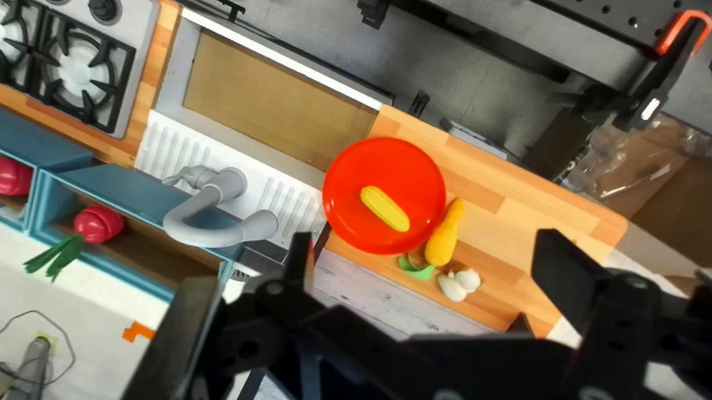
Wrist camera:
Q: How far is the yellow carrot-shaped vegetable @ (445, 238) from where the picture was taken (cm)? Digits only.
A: 61.1
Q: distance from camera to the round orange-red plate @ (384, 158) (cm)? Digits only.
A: 61.1
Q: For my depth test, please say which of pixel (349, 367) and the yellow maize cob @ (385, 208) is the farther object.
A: yellow maize cob @ (385, 208)
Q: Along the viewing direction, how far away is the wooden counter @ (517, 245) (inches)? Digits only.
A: 24.9
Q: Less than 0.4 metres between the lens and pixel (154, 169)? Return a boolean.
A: False
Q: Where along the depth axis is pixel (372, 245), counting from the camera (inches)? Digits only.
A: 25.5
